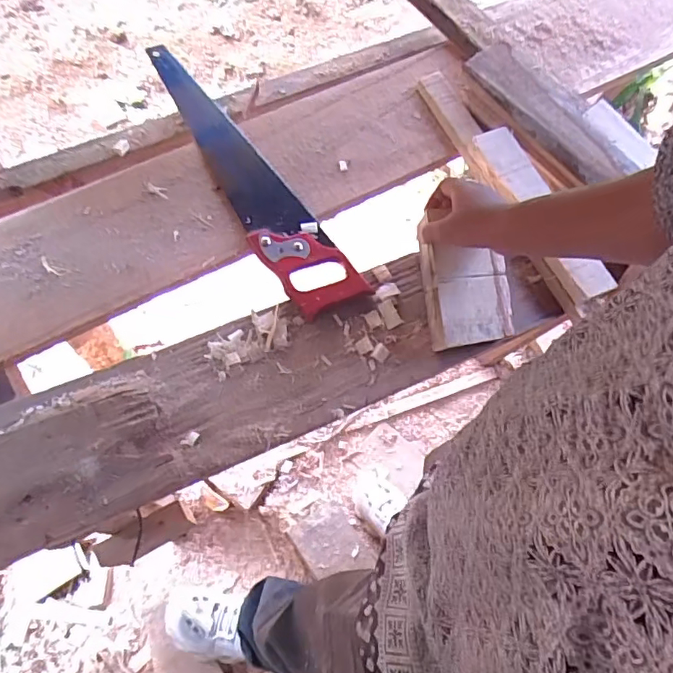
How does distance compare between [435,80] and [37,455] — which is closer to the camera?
[37,455]

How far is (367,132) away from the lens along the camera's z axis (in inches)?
29.56

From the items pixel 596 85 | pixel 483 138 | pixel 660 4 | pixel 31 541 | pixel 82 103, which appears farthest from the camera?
pixel 82 103

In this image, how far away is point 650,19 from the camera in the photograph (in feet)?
3.060

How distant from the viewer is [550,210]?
0.507 metres

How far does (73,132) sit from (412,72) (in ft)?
7.146

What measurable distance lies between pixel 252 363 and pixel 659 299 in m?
0.438

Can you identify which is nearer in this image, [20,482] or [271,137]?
[20,482]

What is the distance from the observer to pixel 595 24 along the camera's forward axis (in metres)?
0.904

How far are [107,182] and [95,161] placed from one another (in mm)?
82

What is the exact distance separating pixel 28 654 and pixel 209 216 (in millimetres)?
1062

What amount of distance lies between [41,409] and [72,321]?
104 mm

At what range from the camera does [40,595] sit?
119.6cm

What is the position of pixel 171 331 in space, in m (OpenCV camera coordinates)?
(-0.470, -0.013, 1.540)

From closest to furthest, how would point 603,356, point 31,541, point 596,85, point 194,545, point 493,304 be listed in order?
point 603,356 → point 31,541 → point 493,304 → point 596,85 → point 194,545

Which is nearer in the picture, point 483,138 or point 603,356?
point 603,356

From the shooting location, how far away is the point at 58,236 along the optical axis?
659 mm

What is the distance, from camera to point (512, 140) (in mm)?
728

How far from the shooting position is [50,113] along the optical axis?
244.5 cm

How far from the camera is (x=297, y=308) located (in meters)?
0.654

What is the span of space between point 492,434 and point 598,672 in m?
0.147

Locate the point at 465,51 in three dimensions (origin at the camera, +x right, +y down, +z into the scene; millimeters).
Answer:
(187, -414, 782)

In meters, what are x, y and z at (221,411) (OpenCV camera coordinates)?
(-0.130, 0.084, 0.608)
